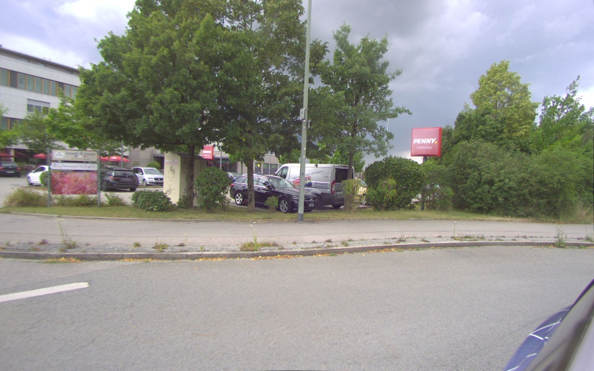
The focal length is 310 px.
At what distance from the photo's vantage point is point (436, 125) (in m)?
17.0

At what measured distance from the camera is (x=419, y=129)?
689 inches

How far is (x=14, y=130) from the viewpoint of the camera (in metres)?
33.4

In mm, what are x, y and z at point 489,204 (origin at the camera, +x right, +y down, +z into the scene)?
(7660, 851, 11946)

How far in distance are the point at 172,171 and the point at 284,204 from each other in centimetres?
464

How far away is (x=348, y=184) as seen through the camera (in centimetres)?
1055

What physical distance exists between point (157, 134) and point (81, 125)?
8.69 feet

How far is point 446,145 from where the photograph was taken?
17510mm

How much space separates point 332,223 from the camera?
8.44 m

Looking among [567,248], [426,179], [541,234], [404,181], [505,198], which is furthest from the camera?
[426,179]

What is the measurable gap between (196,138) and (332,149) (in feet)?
17.4

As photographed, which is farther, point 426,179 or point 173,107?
point 426,179

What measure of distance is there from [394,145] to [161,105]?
30.2 feet

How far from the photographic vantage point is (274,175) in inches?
594

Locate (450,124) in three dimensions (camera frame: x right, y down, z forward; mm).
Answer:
(9524, -3329, 18557)

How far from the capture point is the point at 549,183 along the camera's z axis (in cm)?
1152

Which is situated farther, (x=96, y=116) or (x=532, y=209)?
(x=532, y=209)

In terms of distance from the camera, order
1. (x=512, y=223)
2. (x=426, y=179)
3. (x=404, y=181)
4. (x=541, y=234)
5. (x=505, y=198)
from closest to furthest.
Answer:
(x=541, y=234)
(x=512, y=223)
(x=505, y=198)
(x=404, y=181)
(x=426, y=179)

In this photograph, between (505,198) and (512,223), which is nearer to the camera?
(512,223)

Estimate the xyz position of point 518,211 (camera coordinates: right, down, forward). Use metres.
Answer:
(8.43, 1.07, 11.50)

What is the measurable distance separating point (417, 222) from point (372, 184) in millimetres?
4643

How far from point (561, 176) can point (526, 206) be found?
1.49 metres

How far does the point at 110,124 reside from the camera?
29.3 ft
